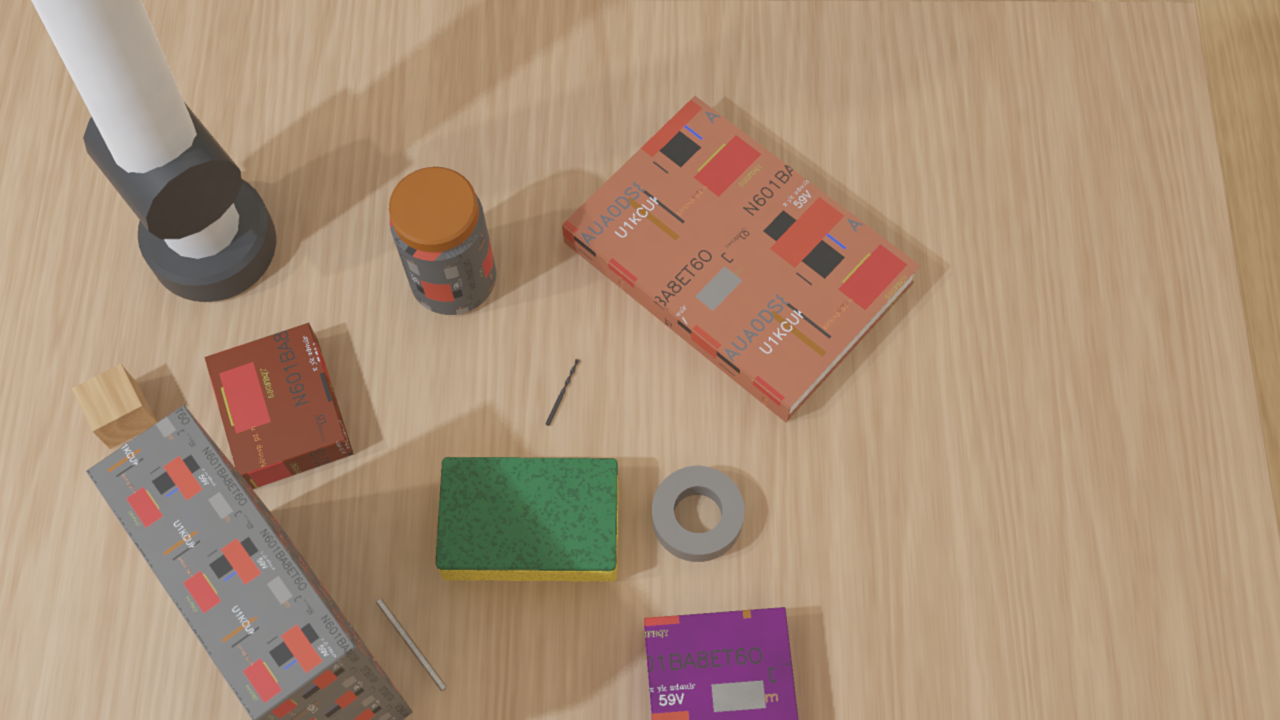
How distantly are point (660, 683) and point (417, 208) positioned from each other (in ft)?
1.104

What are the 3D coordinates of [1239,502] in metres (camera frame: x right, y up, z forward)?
(0.398, -0.095, 1.000)

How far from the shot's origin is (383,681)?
0.851 m

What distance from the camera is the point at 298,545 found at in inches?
39.14

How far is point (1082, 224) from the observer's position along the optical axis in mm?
1081

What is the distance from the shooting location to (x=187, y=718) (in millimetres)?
951

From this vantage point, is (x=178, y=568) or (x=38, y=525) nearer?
(x=178, y=568)

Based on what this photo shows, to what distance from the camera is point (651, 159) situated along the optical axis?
107.3cm

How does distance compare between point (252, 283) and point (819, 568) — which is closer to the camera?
point (819, 568)

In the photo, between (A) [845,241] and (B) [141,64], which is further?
(A) [845,241]

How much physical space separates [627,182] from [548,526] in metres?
0.259

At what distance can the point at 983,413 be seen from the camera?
1.026 m

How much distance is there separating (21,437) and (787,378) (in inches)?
20.53

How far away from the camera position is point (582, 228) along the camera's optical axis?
105.2cm

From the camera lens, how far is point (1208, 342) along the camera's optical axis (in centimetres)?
104.5

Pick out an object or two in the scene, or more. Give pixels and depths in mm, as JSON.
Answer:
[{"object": "box", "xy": [241, 580], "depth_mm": 781}, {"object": "cube", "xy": [114, 406], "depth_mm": 995}]

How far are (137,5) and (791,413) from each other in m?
0.487

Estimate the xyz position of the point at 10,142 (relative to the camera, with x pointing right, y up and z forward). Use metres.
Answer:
(-0.466, 0.161, 1.114)
